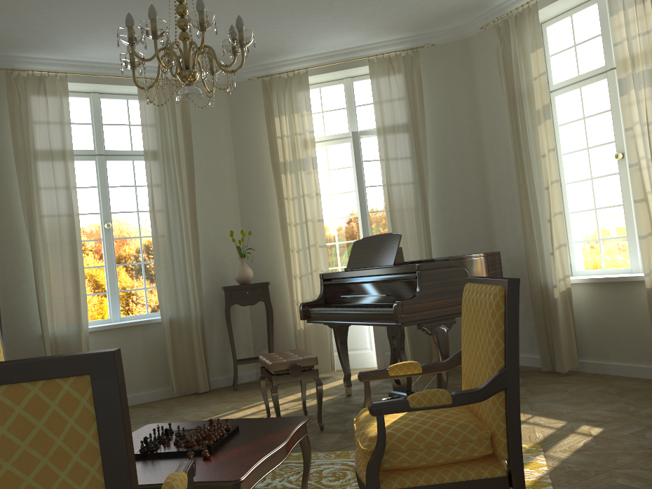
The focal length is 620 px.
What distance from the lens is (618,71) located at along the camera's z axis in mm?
4960

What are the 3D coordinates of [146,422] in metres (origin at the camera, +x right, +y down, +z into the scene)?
(-1.60, 1.59, 5.60)

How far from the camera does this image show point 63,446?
1.23m

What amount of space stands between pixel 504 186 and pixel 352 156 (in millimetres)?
1830

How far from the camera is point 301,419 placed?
9.79ft

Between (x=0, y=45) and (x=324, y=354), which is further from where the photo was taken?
(x=324, y=354)

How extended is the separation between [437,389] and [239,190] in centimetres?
540

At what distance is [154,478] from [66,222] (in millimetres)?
4432

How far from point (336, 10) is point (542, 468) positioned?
14.3 feet

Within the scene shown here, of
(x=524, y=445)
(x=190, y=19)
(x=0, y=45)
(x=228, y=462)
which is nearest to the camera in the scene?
(x=228, y=462)

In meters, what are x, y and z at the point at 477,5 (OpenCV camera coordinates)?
(1.49, -2.34, 6.05)

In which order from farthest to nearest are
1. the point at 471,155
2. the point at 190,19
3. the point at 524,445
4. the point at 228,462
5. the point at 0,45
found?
the point at 471,155 → the point at 0,45 → the point at 524,445 → the point at 190,19 → the point at 228,462

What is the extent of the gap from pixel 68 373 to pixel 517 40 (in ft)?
18.4

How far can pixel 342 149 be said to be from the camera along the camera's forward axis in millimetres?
7322

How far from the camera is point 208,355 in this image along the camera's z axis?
697 centimetres

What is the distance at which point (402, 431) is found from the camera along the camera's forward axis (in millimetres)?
2339

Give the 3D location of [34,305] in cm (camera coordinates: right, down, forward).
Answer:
(-285, 60, 615)

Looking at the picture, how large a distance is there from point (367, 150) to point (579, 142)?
7.39 ft

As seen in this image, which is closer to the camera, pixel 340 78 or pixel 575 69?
pixel 575 69

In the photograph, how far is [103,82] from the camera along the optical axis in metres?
6.66

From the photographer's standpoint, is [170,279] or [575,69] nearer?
[575,69]

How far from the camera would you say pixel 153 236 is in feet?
21.7

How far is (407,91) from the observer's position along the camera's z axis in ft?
21.9
